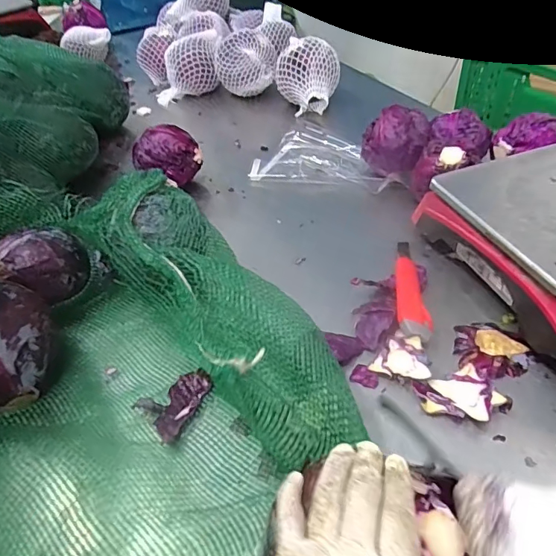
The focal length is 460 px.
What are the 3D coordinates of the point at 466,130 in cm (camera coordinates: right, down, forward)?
(28.7, -22.5, 70.0)

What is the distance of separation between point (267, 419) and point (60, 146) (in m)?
0.56

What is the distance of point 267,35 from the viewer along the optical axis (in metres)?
1.05

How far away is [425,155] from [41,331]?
1.793 feet

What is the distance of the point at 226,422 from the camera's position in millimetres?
463

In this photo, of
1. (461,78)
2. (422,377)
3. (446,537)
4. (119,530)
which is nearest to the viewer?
(446,537)

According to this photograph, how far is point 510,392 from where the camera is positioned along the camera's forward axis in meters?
0.46

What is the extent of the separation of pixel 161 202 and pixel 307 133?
0.41 m

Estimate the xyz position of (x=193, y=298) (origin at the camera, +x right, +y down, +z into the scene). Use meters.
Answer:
(-0.083, 0.020, 0.448)

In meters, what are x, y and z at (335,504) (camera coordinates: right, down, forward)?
(0.030, 0.121, 0.245)

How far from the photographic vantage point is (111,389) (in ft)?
1.63

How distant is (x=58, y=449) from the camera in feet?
1.40

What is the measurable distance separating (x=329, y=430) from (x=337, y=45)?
2142 mm

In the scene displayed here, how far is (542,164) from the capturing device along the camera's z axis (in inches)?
22.65

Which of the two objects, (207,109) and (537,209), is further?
(207,109)

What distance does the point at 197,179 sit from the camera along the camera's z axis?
81.1 cm

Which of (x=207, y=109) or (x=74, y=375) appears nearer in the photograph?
(x=74, y=375)

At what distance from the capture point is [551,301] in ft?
1.43

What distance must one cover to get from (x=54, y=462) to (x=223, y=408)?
16.0 centimetres

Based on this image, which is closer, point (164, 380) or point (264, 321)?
point (264, 321)

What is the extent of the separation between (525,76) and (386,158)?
82.2cm

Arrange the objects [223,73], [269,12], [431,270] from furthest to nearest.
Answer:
[269,12]
[223,73]
[431,270]

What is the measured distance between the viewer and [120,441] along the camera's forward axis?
44.5 centimetres
